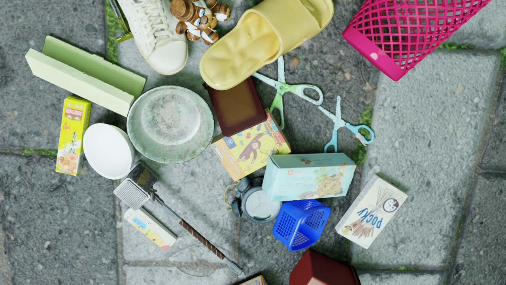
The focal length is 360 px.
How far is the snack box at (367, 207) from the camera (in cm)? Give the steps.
Opposite edges: (391, 184), (350, 240)
True size ≈ 15.0 cm
Size in pixels = √((391 - 350)² + (240 - 184)²) = 69 px
Distance from the camera = focal length × true size / size in pixels = 360 × 15.0 / 69 = 78.3 cm
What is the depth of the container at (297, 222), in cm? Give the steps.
Opposite edges: (312, 198), (290, 251)
True size ≈ 11.4 cm
Size in pixels = √((312 - 290)² + (251 - 198)²) = 57 px
Distance from the camera = focal length × true size / size in pixels = 360 × 11.4 / 57 = 72.0 cm
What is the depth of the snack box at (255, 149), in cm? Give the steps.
Opposite edges: (221, 162), (280, 129)
True size ≈ 13.1 cm
Size in pixels = √((280 - 221)² + (162 - 129)²) = 68 px
Distance from the camera = focal length × true size / size in pixels = 360 × 13.1 / 68 = 69.4 cm
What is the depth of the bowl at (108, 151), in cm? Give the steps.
Opposite edges: (109, 124), (109, 179)
True size ≈ 10.4 cm
Size in pixels = 179 - 124 = 55 px
Distance from the camera = focal length × true size / size in pixels = 360 × 10.4 / 55 = 68.1 cm
